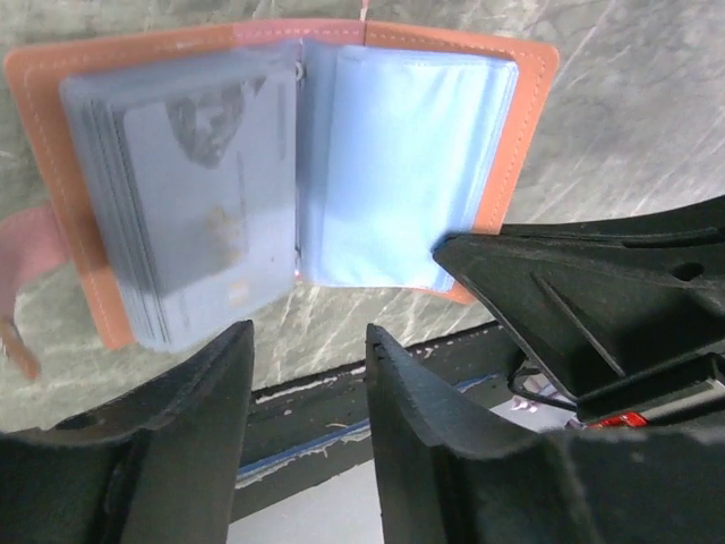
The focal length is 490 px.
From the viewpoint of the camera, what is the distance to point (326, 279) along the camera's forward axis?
7.89 inches

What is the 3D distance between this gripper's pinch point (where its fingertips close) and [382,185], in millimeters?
60

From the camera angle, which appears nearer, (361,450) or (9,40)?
(9,40)

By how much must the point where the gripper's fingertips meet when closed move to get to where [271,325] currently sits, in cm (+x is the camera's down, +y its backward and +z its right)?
(0.7, -7.8, -2.6)

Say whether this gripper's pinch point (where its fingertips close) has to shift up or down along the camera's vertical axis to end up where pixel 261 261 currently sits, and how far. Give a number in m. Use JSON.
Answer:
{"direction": "up", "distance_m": 0.022}

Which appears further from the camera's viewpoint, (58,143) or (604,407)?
(604,407)

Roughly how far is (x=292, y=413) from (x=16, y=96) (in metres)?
0.216

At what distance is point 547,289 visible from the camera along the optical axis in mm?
184

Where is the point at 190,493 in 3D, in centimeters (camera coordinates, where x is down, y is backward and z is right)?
(3.6, -7.7, -2.8)

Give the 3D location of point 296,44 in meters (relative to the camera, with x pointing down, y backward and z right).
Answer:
(-0.069, -0.148, -0.020)

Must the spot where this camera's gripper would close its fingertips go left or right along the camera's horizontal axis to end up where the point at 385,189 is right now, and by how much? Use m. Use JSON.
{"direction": "right", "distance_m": 0.025}

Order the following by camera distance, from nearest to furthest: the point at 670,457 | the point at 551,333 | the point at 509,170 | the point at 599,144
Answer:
1. the point at 670,457
2. the point at 509,170
3. the point at 551,333
4. the point at 599,144

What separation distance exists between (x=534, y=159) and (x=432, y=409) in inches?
8.85

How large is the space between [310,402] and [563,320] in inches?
6.15

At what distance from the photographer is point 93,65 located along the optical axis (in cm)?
11.7

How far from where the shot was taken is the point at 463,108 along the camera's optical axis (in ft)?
0.512

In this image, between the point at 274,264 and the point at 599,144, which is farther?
the point at 599,144

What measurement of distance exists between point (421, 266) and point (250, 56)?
0.102 metres

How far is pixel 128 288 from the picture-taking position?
148 mm

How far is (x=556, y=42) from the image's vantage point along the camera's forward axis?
0.228m

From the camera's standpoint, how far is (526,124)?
16.4cm

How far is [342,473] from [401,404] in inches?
12.37

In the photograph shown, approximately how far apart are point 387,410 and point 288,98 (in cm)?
10.0

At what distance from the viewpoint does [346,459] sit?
0.357m

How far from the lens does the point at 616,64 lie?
26.7 centimetres

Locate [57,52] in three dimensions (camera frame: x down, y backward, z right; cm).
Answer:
(-5.3, -11.2, -7.3)

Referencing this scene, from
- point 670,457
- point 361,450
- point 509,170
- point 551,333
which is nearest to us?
point 670,457
